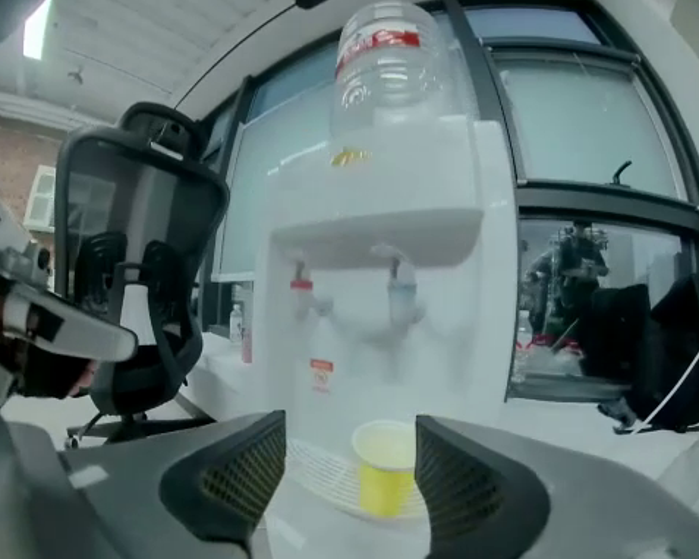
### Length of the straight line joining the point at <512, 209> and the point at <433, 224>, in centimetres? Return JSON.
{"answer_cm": 6.9}

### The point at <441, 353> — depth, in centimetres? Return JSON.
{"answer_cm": 18.9}

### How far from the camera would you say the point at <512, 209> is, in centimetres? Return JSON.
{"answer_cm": 16.2}

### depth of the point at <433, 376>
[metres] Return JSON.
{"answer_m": 0.190}

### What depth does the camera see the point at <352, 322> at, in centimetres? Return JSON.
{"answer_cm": 24.1}

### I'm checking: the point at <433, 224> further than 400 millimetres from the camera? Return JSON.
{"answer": false}

